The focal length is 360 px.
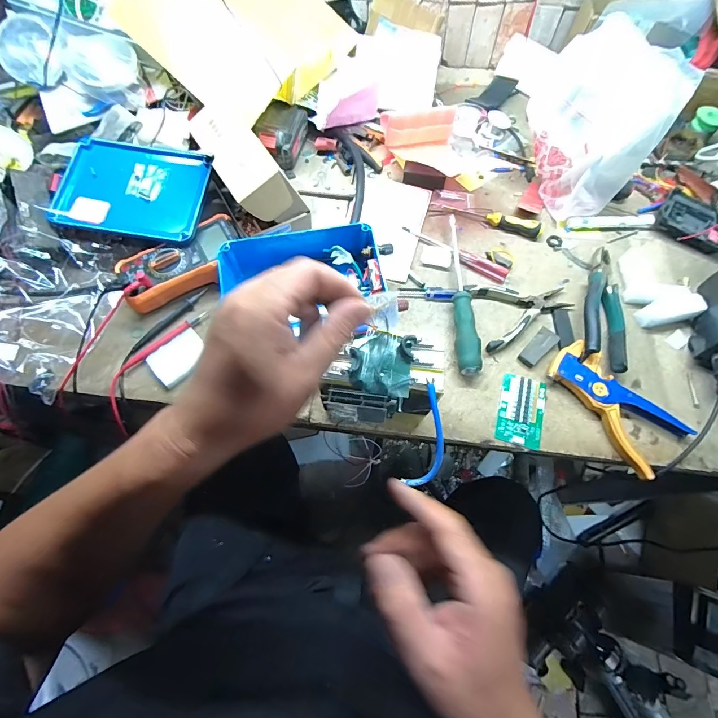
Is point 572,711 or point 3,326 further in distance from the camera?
point 572,711

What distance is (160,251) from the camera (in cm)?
50.5

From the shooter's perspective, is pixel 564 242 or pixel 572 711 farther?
pixel 572 711

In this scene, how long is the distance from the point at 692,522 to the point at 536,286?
2.778 feet

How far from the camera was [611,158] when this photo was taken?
0.50 m

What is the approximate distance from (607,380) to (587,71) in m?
0.42

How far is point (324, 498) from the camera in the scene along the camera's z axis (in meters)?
1.08

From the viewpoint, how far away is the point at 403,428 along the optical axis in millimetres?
443

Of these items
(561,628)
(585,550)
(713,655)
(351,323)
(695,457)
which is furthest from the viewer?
(585,550)

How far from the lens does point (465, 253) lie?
0.54 m

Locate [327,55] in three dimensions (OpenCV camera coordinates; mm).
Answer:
(-51, -497, 588)

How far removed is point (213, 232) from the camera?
1.709ft

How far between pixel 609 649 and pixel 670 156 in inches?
40.16

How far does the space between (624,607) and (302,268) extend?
105.5cm

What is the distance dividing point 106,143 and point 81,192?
0.09m

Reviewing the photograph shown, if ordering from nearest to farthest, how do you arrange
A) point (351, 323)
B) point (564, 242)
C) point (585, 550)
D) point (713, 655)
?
point (351, 323) → point (564, 242) → point (713, 655) → point (585, 550)

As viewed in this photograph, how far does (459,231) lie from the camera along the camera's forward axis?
0.57 m

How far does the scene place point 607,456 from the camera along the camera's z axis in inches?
16.83

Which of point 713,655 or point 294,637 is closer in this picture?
point 294,637

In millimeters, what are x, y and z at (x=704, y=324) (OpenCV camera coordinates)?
(459, -46, 477)

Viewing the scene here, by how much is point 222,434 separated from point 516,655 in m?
0.23

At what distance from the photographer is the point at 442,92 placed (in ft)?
2.31

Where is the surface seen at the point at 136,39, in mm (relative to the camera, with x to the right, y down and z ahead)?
(-345, -497, 557)
